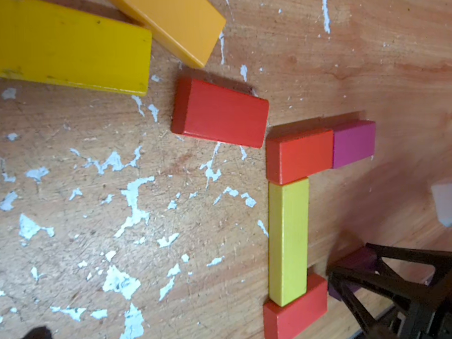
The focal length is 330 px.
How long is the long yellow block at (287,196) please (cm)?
8.8
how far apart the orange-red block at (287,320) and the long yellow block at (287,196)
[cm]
9.3
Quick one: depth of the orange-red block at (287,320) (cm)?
25.3
